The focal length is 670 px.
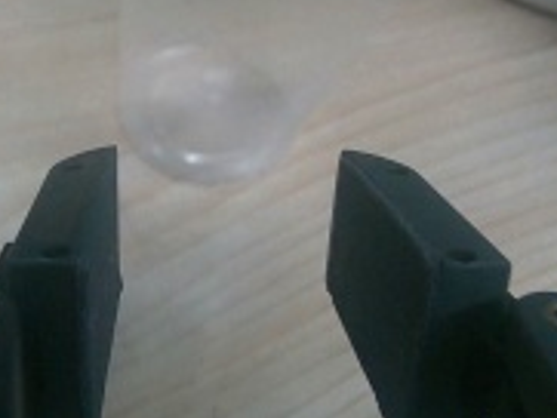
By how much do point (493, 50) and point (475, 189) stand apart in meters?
0.058

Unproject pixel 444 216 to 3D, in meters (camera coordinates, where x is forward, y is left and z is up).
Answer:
(0.090, -0.021, -0.001)

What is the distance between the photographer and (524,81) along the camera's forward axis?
226mm

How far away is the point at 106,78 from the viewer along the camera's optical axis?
181 mm

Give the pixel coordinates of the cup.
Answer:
[201,106]

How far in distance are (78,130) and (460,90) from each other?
0.118m

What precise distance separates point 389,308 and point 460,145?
0.124 m

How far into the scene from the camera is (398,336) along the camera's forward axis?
8.8cm

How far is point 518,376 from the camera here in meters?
0.073

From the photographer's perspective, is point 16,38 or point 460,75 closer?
point 16,38

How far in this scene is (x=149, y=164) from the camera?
17.1 cm

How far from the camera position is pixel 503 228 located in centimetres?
19.3

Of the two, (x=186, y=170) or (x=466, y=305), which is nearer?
(x=466, y=305)

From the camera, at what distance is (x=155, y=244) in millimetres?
160

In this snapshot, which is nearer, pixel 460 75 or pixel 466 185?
pixel 466 185

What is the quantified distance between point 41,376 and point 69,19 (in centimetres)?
13.8

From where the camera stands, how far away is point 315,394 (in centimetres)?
15.4

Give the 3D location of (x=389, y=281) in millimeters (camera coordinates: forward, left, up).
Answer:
(90, -14, -9)
